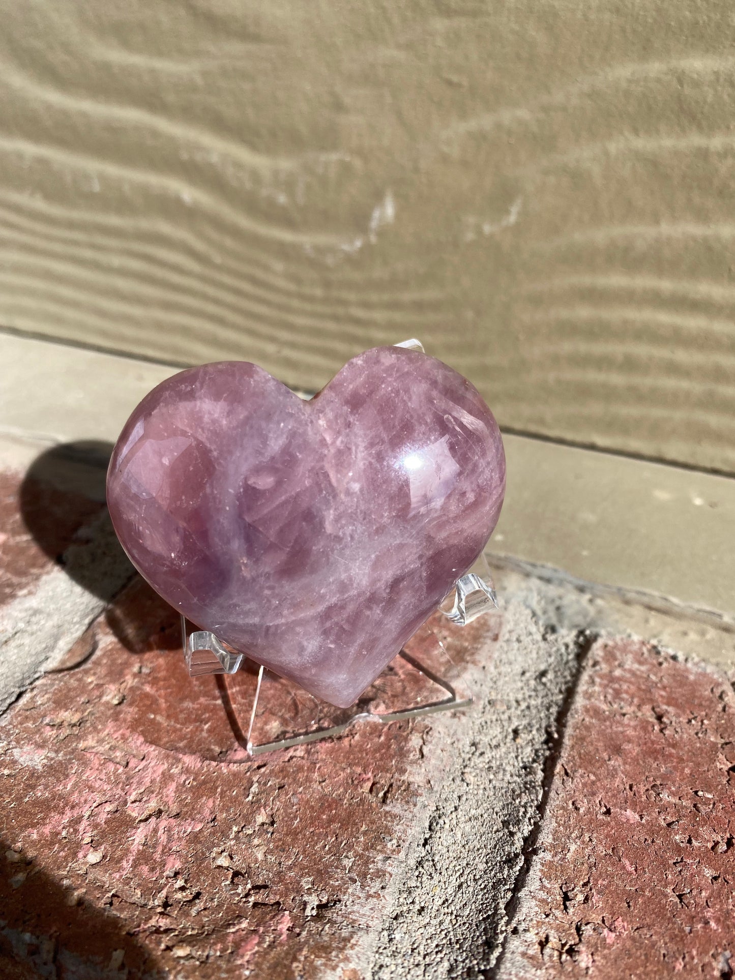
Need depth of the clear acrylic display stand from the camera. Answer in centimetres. 20.0 cm
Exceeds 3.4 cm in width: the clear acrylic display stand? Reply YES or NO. YES
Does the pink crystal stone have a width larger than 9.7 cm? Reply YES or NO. NO
